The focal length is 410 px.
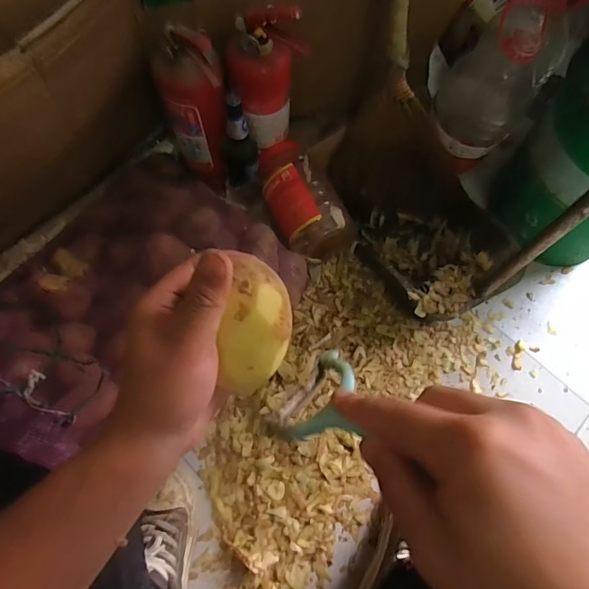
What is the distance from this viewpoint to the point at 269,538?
0.662 meters

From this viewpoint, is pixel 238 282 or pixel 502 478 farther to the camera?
pixel 238 282

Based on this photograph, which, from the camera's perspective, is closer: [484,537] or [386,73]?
[484,537]

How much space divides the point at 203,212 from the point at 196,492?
0.467m

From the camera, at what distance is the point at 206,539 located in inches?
26.28

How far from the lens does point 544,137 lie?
73.8 centimetres

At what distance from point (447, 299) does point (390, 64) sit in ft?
1.476

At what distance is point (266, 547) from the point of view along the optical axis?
65.7cm

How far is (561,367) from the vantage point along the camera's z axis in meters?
0.789

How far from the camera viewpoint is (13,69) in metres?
0.510

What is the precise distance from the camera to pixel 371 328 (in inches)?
31.33

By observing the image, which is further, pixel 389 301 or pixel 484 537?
pixel 389 301

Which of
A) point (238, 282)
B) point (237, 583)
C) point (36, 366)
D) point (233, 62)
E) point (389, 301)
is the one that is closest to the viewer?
point (238, 282)

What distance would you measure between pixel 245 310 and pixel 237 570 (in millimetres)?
608

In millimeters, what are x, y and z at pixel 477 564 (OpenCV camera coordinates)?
(65, 97, 146)

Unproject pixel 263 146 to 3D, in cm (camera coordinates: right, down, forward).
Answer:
(-6.4, -29.9, 82.3)

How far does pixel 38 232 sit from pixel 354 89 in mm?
716

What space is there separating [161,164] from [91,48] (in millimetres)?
275

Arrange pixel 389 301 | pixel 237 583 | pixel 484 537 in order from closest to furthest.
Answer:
pixel 484 537 → pixel 237 583 → pixel 389 301

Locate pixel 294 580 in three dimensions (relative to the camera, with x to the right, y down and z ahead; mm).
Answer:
(0, 458, 652)

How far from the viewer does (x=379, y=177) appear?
0.871 m

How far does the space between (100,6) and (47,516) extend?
642mm

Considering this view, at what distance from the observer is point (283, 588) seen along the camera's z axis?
649mm
